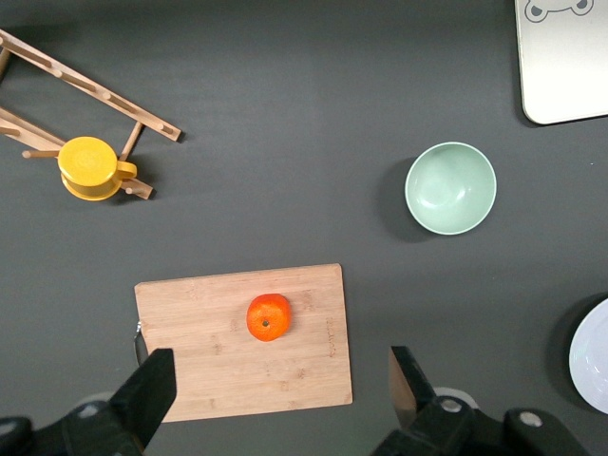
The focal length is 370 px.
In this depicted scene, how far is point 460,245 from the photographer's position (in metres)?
0.602

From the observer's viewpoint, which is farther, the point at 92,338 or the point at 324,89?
the point at 92,338

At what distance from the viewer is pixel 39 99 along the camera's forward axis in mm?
563

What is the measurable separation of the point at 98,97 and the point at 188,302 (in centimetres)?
32.9

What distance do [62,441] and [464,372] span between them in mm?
655

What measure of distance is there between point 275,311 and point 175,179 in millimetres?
260

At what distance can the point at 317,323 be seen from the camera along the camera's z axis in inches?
23.60

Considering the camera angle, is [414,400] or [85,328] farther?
[85,328]

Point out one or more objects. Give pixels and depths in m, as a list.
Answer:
- orange (270,316): 0.537 m

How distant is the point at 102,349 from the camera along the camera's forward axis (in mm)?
611

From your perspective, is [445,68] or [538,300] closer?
[445,68]

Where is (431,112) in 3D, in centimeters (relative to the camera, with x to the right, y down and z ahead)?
(19.7, -18.8, 57.7)

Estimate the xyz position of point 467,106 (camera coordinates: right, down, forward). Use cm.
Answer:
(25.4, -19.7, 57.7)

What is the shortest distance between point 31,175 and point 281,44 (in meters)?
0.443

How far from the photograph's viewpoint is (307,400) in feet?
2.021

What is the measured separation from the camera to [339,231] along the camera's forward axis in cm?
59.6

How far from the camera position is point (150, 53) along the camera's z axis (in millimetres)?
558

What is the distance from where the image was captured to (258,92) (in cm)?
56.8
